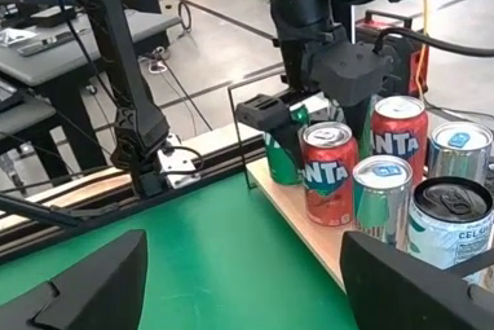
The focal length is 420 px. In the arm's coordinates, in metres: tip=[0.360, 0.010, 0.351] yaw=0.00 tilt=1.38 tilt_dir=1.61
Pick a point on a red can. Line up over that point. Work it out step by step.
Red can: pixel (329, 144)
Going straight down, the gripper lands: below the picture
Error right in the picture: about 0.095 m
Error up in the picture: about 0.355 m
Picture right, in the arm's axes = (cos(yaw), sin(yaw)) = (cos(0.00), sin(0.00)) = (1.000, 0.000)
Picture up, in the arm's axes = (-sin(yaw), cos(yaw)) = (0.000, 1.000)
Move = error right * picture right + error up * picture up = 0.095 * (1.000, 0.000) + 0.355 * (0.000, 1.000) = (0.095, 0.355) m
New position = tip + move = (0.360, 0.010) + (0.095, 0.355) = (0.455, 0.365) m
Length of the move = sqrt(0.095^2 + 0.355^2) = 0.367 m
Already lined up (within 0.02 m)? 0.367 >= 0.02, so no
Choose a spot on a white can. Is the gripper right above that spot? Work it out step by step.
White can: pixel (450, 211)
Going straight down, the gripper lands: below the picture
Error right in the picture: about 0.145 m
Error up in the picture: about 0.173 m
Picture right, in the arm's axes = (cos(yaw), sin(yaw)) = (cos(0.00), sin(0.00)) = (1.000, 0.000)
Picture up, in the arm's axes = (-sin(yaw), cos(yaw)) = (0.000, 1.000)
Move = error right * picture right + error up * picture up = 0.145 * (1.000, 0.000) + 0.173 * (0.000, 1.000) = (0.145, 0.173) m
New position = tip + move = (0.360, 0.010) + (0.145, 0.173) = (0.505, 0.183) m
Length of the move = sqrt(0.145^2 + 0.173^2) = 0.226 m
Lined up (within 0.02 m)? 0.226 >= 0.02, so no
